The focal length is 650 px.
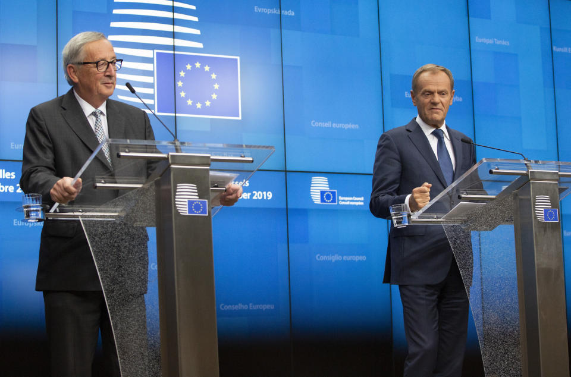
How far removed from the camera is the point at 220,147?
73.2 inches

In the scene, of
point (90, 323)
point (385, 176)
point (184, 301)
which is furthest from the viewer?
point (385, 176)

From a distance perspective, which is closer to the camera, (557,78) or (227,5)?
(227,5)

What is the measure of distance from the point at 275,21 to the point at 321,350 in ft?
8.28

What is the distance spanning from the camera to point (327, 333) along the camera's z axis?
4.82 metres

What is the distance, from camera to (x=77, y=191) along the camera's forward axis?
197 centimetres

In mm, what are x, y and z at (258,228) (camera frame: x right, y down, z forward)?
(-199, 290, 4734)

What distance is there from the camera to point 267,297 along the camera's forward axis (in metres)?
4.69

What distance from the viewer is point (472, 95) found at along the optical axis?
5523mm

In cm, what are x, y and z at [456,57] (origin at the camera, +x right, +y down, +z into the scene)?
(147, -113, 554)

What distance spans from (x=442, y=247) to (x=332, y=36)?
2.84 m

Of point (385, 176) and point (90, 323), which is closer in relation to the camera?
point (90, 323)

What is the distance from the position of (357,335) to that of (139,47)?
2652 millimetres

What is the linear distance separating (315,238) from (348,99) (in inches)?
45.1

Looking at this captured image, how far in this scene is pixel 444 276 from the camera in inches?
106

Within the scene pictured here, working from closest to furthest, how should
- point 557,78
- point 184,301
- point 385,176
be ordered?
point 184,301 < point 385,176 < point 557,78

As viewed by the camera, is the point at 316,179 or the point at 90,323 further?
the point at 316,179

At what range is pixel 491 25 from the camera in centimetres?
567

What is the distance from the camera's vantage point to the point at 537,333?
81.6 inches

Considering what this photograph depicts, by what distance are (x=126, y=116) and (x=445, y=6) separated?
12.7 ft

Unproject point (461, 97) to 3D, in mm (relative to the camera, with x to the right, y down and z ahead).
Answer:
(1499, -776, 5484)

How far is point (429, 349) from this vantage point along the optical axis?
8.68ft

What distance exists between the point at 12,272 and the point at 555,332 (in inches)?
127
